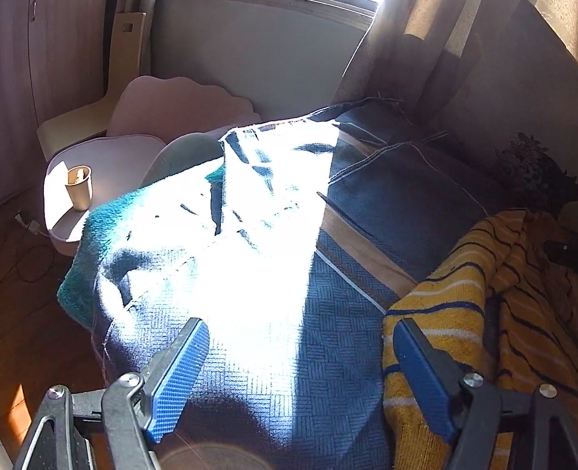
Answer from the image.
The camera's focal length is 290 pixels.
**Question:** If you measured from the camera, would the spot at 169,407 or the spot at 439,274 be closer?
**Answer:** spot at 169,407

**Question:** Find the difference in distance from the camera, the spot at 407,251 versus the blue woven bedcover @ 303,363. (Unit: centimeters)
**Answer:** 8.9

**Question:** The spot at 466,65 or the spot at 346,229, farther from camera?
**Answer:** spot at 466,65

**Question:** If I'm looking through this camera, how far away is the spot at 271,287? (Unit: centimeters)
**Answer:** 17.1

**Question:** what is distance of the spot at 96,72 to the camera
(Unit: centimeters)
**Answer:** 99.4

**Question:** how far between the spot at 407,251 and the blue woven bedcover @ 303,363
(Unit: centimeters)
**Answer:** 14.1

